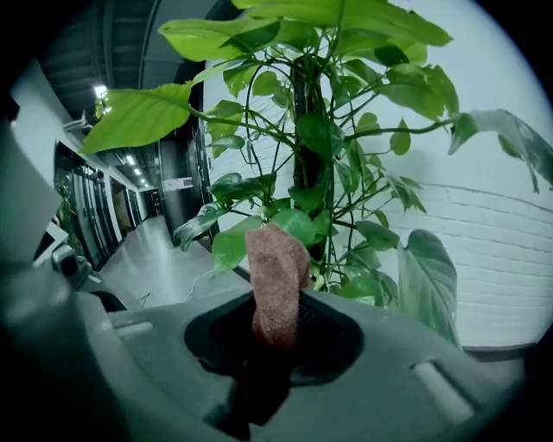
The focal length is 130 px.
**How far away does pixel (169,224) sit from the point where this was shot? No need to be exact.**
About 8 feet.

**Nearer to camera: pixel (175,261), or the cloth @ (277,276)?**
The cloth @ (277,276) sits closer.

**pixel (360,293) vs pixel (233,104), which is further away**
My answer is pixel (233,104).

